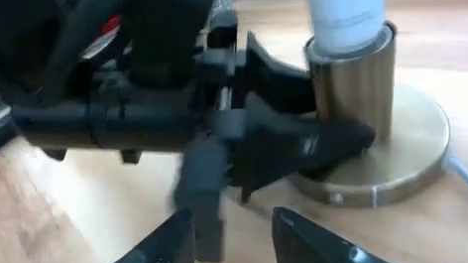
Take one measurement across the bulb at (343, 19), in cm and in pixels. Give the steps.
Real size: about 3.3 cm
Edge pixels: (311, 19), (385, 19)
Size in the image = 385 - 311 = 74 px
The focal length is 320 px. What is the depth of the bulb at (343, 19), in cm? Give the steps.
Distance from the camera = focal length * real size / size in the image = 320 * 3.3 / 74 = 14.3 cm
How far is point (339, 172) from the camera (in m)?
0.187
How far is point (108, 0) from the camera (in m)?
0.140
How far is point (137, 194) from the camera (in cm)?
27.0
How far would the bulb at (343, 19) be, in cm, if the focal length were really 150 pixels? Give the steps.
Distance from the camera = focal length * real size / size in the image = 150 * 3.3 / 74 = 6.7 cm
